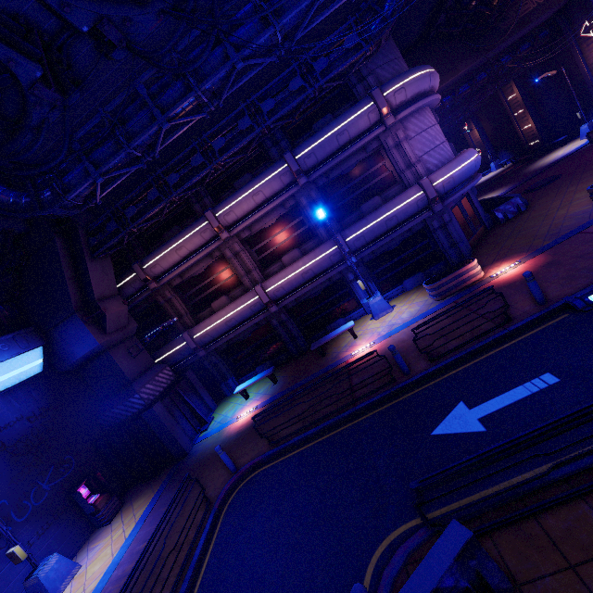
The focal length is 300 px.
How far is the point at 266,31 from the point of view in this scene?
24.2 ft

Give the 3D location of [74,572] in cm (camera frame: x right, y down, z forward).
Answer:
(-767, 952, 1024)

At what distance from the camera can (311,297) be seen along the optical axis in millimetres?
17047

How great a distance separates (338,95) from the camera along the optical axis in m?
14.9

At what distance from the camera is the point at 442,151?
15250 millimetres

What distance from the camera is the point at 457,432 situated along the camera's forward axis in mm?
6688

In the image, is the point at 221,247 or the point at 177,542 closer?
the point at 177,542

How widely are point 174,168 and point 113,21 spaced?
655 cm

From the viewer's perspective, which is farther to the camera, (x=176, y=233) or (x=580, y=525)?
(x=176, y=233)

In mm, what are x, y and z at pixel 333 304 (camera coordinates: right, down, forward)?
(2110, 454, 17094)

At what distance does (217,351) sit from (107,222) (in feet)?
29.1

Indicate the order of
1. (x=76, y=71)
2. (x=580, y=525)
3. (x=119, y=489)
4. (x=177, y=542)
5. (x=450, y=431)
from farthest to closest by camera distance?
1. (x=119, y=489)
2. (x=76, y=71)
3. (x=177, y=542)
4. (x=450, y=431)
5. (x=580, y=525)

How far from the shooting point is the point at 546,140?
2886 centimetres

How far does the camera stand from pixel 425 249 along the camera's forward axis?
16047 mm

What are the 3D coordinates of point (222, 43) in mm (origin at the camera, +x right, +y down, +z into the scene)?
(-1913, -6580, 7699)

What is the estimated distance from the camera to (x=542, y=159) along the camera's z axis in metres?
26.4

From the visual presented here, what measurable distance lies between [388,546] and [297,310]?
41.4ft

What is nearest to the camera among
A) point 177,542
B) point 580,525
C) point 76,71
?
point 580,525

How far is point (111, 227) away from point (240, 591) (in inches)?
544

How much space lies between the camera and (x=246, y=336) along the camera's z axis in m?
17.8

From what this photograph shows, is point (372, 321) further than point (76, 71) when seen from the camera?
Yes

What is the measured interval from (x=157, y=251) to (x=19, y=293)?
6.07 m

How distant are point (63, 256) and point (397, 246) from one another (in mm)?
16059
